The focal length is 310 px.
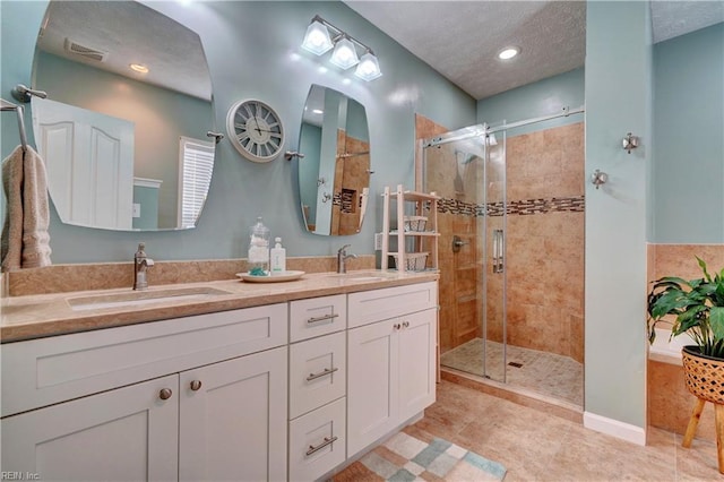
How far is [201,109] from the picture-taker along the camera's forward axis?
1.45 meters

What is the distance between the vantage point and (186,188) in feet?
4.59

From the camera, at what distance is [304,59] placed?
1880 millimetres

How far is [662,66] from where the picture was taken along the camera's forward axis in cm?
243

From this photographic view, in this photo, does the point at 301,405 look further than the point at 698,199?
No

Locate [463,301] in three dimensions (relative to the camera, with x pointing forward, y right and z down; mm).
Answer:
(2920, 952, 569)

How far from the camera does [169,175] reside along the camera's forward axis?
53.8 inches

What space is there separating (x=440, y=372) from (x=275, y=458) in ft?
5.76

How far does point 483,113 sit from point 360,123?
1.99m

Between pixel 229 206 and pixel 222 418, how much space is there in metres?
0.95

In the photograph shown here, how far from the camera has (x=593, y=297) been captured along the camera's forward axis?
1867 mm

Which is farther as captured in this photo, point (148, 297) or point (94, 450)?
point (148, 297)

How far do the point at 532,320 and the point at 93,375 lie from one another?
334 centimetres

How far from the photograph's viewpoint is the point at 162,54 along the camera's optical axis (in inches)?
53.2

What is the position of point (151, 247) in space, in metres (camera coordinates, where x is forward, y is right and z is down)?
(1.31, -0.89, 0.03)

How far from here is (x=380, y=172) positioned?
2.40m

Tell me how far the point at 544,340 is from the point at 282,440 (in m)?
2.80

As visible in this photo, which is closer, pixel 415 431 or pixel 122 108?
pixel 122 108

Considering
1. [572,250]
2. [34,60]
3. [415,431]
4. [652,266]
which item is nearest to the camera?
[34,60]

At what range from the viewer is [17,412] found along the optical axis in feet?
2.24

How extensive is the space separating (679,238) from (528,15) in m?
1.97

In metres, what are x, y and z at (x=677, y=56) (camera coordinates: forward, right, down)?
(2.37, 2.41, -1.41)

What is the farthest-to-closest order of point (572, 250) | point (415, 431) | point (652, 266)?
point (572, 250) > point (652, 266) > point (415, 431)
